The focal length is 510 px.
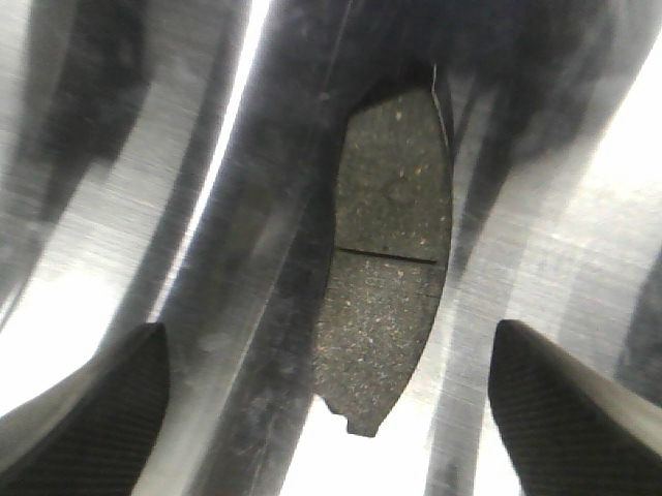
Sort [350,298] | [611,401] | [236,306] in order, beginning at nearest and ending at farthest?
[611,401] < [350,298] < [236,306]

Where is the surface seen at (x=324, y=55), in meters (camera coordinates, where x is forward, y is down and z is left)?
(0.168, -0.057, 0.002)

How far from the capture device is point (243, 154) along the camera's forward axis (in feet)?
0.572

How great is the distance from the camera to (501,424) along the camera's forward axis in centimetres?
11.5

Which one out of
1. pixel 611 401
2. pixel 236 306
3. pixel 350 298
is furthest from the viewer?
pixel 236 306

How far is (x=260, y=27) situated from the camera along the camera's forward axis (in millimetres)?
168

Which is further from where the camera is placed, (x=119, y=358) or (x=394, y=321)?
(x=394, y=321)

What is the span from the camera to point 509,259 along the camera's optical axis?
0.557 ft

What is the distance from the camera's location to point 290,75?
170 mm

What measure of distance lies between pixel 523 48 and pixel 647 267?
0.261 ft

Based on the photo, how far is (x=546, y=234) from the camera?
16.8cm

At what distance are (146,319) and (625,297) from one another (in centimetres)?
16.4

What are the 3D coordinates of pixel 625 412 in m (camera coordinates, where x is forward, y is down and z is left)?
(0.080, 0.028, -0.045)

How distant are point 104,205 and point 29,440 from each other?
12.3 centimetres

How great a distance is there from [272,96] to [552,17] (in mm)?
91

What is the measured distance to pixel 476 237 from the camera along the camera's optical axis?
167mm

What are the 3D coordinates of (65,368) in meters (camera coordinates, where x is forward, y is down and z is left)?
(0.193, 0.052, 0.099)

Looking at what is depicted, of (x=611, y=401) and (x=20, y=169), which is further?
(x=20, y=169)

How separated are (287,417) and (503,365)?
9.8cm

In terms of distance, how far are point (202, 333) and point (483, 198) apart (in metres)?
0.108

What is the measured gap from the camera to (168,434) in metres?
0.193

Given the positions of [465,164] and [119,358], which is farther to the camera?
[465,164]

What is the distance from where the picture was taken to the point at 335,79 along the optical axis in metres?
0.169
